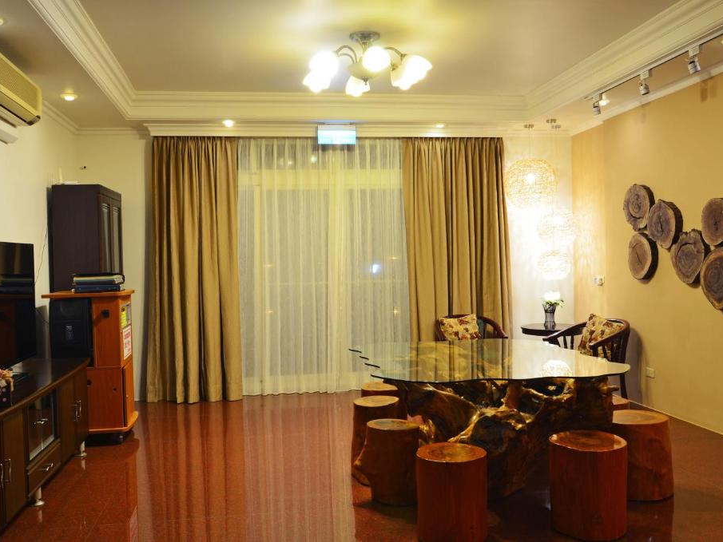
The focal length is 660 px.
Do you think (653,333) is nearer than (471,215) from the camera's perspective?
Yes

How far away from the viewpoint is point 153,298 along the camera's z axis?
6.34 meters

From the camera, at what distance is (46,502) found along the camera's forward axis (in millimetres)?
3759

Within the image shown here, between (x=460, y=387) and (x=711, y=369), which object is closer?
(x=460, y=387)

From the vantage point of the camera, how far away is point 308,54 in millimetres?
5028

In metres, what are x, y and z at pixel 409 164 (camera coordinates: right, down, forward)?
(0.49, -1.09, 6.75)

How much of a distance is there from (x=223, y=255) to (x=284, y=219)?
71cm

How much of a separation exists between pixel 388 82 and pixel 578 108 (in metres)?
1.78

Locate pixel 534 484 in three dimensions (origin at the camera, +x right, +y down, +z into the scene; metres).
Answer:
(1.03, 1.27, 3.94)

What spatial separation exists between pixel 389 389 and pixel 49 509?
2.20 m

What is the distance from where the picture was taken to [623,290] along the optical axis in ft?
20.0

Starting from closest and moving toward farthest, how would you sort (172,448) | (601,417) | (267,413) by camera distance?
(601,417) → (172,448) → (267,413)

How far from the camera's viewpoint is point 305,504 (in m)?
3.65

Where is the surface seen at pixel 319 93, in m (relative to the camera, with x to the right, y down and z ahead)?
(-0.40, -1.67, 6.20)

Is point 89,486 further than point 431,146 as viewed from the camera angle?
No

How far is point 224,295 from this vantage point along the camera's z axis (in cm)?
642

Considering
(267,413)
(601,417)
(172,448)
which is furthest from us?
(267,413)

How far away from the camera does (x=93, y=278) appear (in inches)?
194

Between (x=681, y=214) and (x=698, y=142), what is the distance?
0.57 m

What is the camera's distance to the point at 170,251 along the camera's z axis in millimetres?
6378

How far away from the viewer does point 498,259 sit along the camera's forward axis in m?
6.82

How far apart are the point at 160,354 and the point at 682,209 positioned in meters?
4.82

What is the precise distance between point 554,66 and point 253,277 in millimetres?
3396
